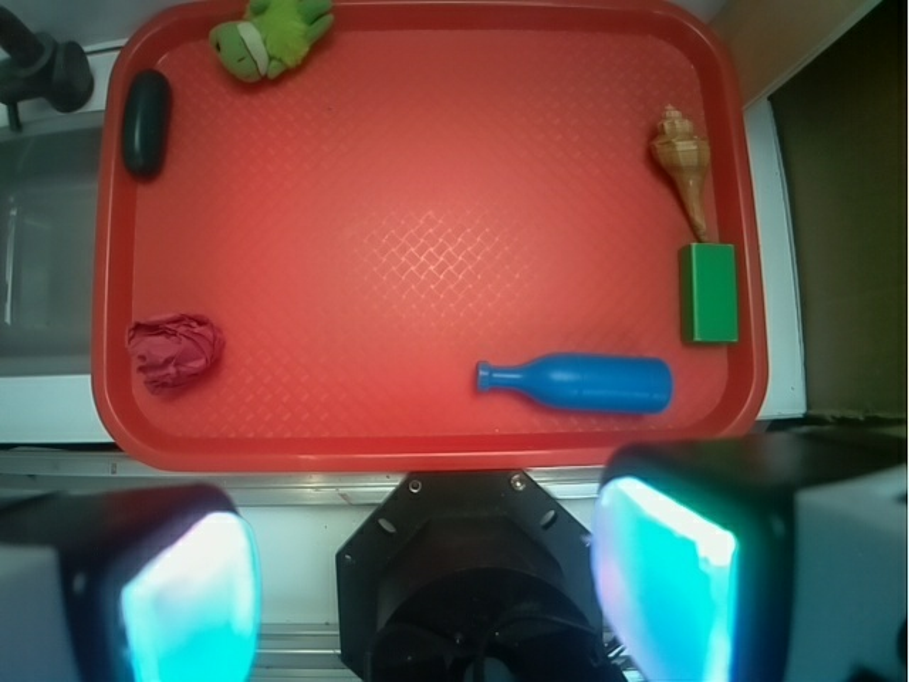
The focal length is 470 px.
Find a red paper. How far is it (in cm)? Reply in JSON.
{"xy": [173, 351], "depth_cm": 24.7}
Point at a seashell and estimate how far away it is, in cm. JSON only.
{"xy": [682, 159], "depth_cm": 29.1}
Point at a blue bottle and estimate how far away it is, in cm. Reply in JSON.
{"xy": [575, 382], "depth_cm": 27.4}
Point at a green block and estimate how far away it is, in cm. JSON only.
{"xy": [708, 293], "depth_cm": 28.8}
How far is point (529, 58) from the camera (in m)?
0.31
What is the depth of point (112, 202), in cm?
28.1
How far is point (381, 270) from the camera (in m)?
0.29
